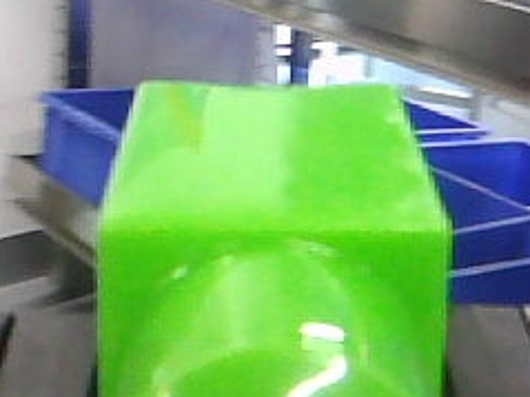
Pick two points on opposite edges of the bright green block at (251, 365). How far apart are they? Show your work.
Actual size ≈ 2.9 cm
Edges: (98, 365), (444, 365)
Apparent size = 444 − 98 = 346 px
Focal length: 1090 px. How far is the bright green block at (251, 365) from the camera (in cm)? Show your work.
Depth = focal length × actual size / apparent size = 1090 × 2.9 / 346 = 9.1 cm
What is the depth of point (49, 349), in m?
0.107
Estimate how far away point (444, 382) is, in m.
0.100
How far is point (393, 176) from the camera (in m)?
0.099
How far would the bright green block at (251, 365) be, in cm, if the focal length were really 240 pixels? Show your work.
Depth = focal length × actual size / apparent size = 240 × 2.9 / 346 = 2.0 cm
